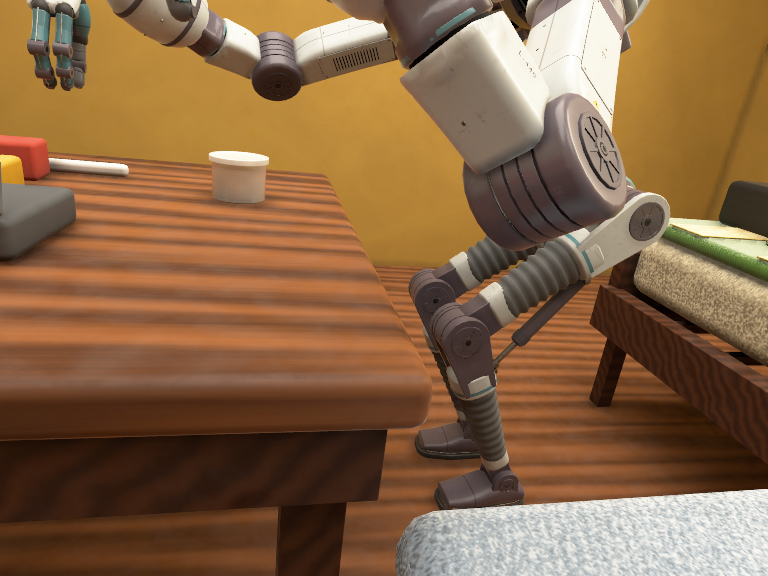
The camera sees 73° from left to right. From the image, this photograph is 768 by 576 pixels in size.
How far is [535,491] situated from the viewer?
1325mm

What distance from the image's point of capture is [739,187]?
154.7 cm

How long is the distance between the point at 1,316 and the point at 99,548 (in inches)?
33.49

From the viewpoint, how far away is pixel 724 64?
282.4cm

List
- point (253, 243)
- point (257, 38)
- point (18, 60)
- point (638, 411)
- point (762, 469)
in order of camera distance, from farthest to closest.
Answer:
1. point (18, 60)
2. point (638, 411)
3. point (762, 469)
4. point (257, 38)
5. point (253, 243)

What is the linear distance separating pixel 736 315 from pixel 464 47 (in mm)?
1201

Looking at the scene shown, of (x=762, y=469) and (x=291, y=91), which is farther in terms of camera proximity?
(x=762, y=469)

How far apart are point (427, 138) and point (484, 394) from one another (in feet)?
6.116

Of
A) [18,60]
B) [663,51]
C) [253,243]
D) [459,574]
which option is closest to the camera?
[459,574]

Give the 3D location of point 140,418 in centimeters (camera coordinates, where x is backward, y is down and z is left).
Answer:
(-34.8, 8.8, 16.4)

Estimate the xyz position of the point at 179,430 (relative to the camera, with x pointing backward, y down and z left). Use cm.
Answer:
(-35.8, 9.9, 14.2)

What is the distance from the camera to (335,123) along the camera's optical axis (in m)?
2.550

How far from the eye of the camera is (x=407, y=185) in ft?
8.983

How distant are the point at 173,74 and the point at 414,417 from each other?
95.39 inches

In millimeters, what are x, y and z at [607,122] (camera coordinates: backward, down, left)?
(-506, -162, -219)

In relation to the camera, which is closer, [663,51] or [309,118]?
[309,118]

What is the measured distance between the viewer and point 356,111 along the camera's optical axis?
2.548 meters

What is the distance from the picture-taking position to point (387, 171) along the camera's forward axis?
2.689m

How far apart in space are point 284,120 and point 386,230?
769 mm

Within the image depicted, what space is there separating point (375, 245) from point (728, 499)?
238.2 centimetres

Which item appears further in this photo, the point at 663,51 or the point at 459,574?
the point at 663,51

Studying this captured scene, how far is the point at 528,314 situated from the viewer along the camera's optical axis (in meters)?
2.441

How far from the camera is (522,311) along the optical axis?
1.061 metres
